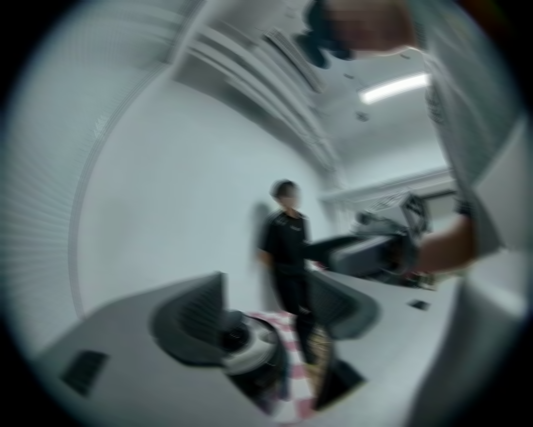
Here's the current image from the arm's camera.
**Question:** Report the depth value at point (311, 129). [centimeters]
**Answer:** 169 cm

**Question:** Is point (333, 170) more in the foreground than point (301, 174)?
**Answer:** nope

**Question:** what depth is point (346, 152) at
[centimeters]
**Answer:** 245 cm

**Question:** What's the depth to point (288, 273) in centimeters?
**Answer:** 101 cm

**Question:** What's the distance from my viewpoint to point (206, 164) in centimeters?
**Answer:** 89 cm

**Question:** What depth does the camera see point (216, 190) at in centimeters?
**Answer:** 92 cm

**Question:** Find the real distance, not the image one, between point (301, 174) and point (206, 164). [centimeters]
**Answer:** 158 cm

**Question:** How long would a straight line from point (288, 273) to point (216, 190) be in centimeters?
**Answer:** 91 cm

